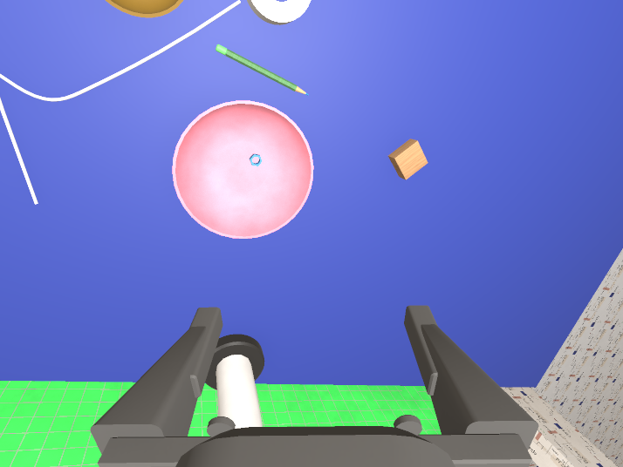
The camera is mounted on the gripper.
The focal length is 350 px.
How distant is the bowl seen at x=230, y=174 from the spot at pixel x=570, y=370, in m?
That's roughly 2.41 m.
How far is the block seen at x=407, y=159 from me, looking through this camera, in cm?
Approximately 46 cm.
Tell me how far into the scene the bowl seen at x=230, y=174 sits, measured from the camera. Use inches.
Its depth is about 16 in.
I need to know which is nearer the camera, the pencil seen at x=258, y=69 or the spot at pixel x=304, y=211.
The pencil seen at x=258, y=69 sits closer.
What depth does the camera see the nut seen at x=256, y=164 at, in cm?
41 cm, roughly.
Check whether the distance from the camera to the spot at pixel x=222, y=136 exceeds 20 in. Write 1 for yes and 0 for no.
0
